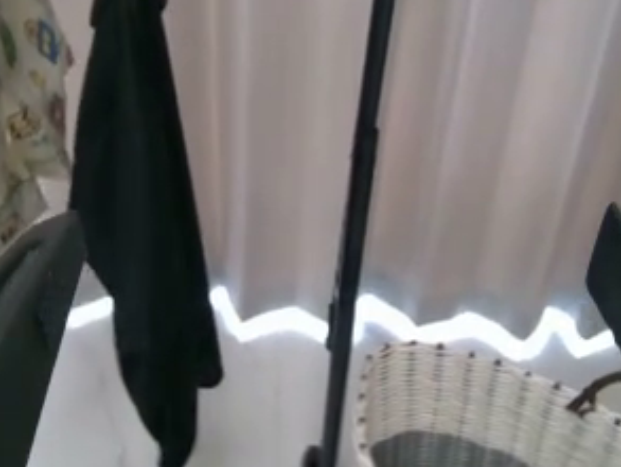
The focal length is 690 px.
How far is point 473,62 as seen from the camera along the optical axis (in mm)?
1113

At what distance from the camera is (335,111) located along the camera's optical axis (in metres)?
1.136

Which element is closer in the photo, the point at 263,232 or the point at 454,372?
the point at 454,372

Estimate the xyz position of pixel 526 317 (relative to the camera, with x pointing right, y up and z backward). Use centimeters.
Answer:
(42.2, -16.3, -135.4)

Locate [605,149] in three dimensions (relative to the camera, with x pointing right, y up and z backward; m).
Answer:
(0.506, 0.144, -1.194)

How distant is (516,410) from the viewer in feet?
3.031

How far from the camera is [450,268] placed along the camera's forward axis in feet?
4.261

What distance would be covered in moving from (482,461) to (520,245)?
44.1 centimetres

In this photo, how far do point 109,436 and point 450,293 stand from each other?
0.699 metres

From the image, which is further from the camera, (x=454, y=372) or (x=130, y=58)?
(x=454, y=372)

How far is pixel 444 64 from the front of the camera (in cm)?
112.2

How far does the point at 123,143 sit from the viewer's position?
68.8 centimetres

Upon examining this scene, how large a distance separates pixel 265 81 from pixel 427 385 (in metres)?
0.529

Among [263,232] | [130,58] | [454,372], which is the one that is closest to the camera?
[130,58]

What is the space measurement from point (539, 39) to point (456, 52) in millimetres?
128

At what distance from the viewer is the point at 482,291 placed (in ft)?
4.323

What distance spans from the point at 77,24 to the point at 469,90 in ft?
2.102

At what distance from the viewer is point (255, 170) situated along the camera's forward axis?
1180 millimetres

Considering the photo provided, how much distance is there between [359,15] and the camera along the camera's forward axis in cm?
106.0

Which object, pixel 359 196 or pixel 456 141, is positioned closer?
pixel 359 196

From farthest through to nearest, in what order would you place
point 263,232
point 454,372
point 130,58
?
point 263,232
point 454,372
point 130,58

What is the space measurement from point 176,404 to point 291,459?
52.5 centimetres

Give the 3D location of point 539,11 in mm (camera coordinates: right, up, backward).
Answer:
(353, 343, -1073)
